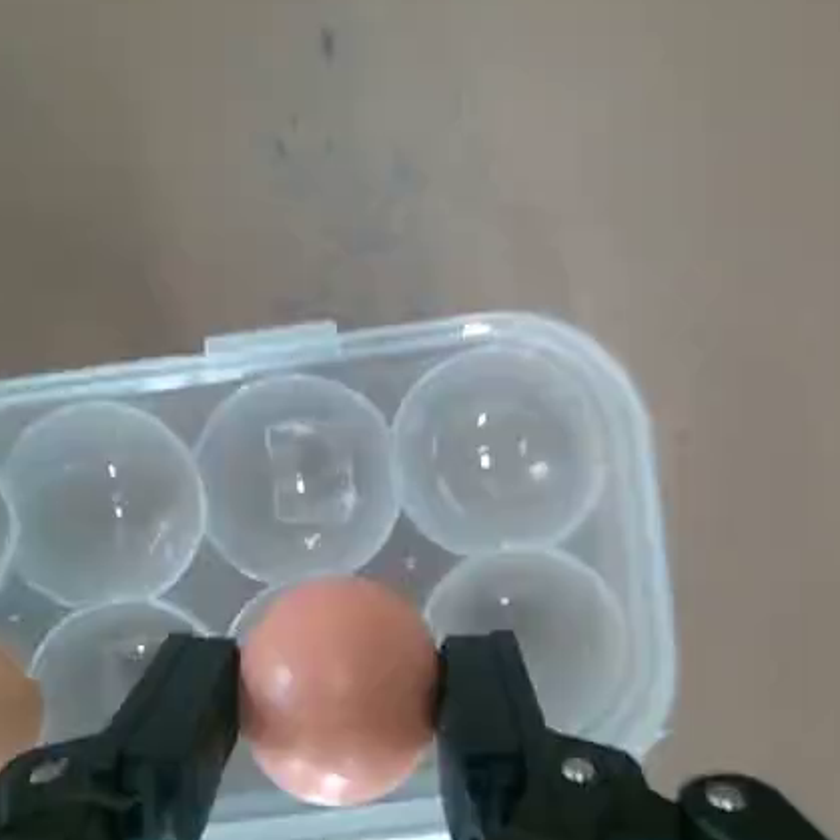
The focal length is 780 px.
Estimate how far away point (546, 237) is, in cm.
20.7
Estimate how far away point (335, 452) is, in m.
0.19
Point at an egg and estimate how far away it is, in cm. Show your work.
Pixel: (337, 656)
Endpoints: (338, 578), (338, 804)
Span in the image = 804 − 578 = 226 px
Real span ≈ 3.7 cm
Depth = focal length × real span ÷ span in the image = 780 × 3.7 ÷ 226 = 12.8 cm
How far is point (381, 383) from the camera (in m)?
0.18
